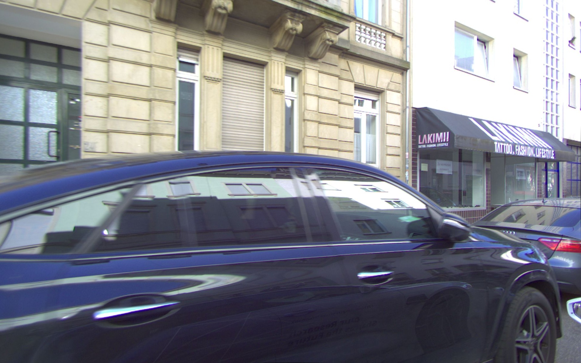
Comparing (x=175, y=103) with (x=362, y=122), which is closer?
(x=175, y=103)

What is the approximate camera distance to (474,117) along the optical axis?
9.64m

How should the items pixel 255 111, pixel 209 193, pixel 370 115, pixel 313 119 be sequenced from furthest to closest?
pixel 370 115, pixel 313 119, pixel 255 111, pixel 209 193

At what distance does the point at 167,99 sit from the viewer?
17.3 ft

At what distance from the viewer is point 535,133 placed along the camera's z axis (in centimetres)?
1126

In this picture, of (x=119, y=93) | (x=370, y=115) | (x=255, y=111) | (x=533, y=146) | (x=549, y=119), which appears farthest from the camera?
(x=549, y=119)

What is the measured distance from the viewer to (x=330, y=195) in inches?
64.1

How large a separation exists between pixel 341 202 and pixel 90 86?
16.7ft

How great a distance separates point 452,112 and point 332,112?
177 inches

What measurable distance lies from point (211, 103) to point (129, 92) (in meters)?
1.37

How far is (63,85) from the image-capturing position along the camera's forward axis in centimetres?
575

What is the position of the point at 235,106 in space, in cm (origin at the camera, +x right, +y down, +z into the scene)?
(-119, -154, 619)

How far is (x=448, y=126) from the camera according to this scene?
8.01 meters

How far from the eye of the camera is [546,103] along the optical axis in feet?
44.1

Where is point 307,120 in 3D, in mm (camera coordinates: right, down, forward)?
(331, -1369, 6737)

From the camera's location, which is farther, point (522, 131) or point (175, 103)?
point (522, 131)

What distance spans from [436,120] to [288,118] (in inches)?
159

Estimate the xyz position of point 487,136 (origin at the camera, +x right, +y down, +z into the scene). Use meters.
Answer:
(5.63, -1.32, 8.63)

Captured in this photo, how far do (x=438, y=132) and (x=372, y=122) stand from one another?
5.82ft

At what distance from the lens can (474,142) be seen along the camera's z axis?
8300 mm

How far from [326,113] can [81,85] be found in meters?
4.74

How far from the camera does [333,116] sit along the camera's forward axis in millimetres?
7228
